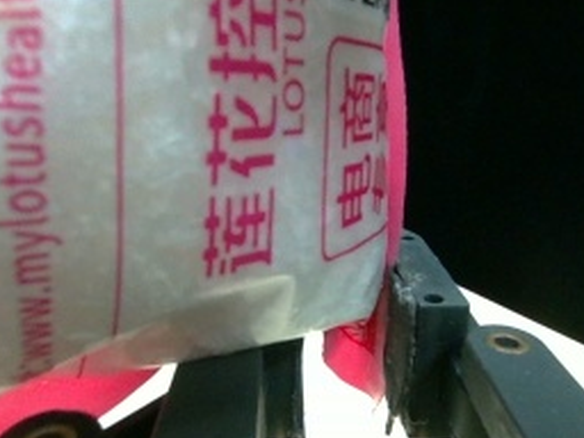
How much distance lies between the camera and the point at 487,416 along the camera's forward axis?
6.5 centimetres

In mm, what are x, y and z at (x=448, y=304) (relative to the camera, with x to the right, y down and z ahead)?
(25, 14, 78)

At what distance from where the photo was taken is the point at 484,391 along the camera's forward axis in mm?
67

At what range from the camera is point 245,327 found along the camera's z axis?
71 millimetres

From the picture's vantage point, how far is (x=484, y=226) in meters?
0.434

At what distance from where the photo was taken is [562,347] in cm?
30.9

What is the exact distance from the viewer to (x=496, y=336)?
7.5cm

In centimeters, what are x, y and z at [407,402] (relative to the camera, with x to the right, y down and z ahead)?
(1.9, 3.1, 8.2)

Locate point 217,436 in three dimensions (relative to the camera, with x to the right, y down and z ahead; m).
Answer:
(-0.009, 0.025, 0.057)

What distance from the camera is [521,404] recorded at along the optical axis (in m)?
0.061

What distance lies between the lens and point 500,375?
6.7 cm

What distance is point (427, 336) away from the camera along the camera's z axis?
3.08 inches
